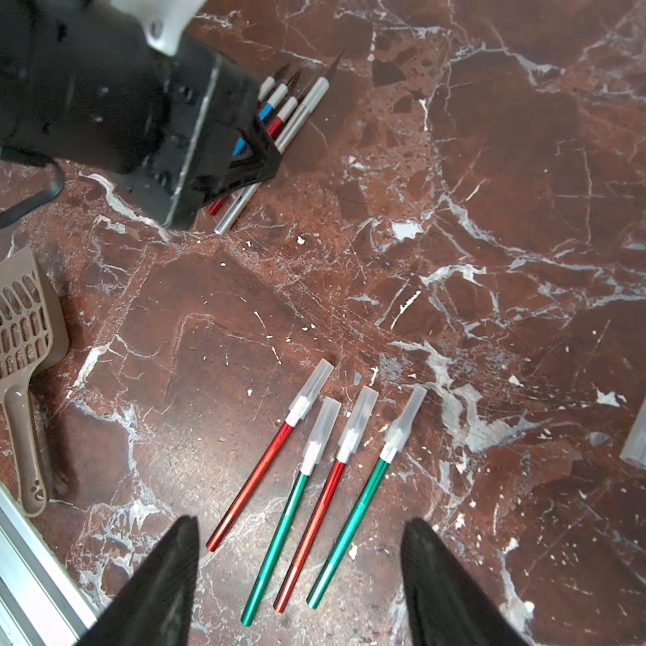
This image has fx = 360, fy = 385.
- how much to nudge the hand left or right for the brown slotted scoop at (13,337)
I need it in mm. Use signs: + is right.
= -248
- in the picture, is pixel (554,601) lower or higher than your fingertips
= lower
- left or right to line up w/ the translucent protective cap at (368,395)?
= right
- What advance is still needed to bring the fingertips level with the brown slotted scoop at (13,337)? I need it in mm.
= 213
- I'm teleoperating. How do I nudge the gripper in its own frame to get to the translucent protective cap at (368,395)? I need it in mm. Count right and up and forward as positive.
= 46, -57, 131
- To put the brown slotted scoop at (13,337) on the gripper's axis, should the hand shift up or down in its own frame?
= down
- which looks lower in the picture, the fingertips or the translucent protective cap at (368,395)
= the fingertips
